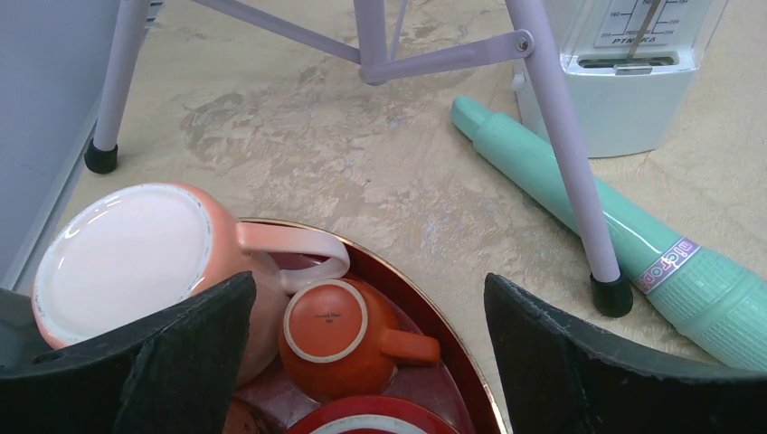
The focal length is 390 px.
### Cutting a strip off one side of this photo to lose the pink mug @ (156, 243) but keep the teal pen @ (704, 291), which side should I cut, left or right?
left

### If we keep only the pixel columns to the left of the pink mug @ (156, 243)'s center, is the teal pen @ (704, 291)'s center kept?
no

